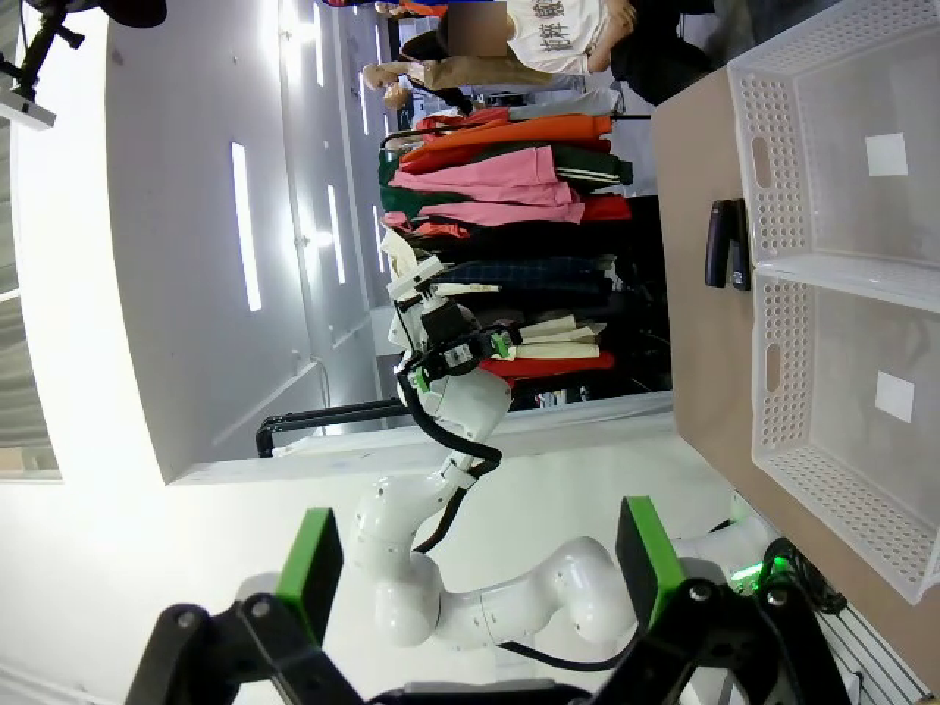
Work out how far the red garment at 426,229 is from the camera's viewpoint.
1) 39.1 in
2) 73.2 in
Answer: 2
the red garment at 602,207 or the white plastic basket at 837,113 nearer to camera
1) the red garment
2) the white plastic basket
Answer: 2
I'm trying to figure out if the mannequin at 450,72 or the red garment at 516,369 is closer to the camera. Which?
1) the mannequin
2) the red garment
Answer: 2
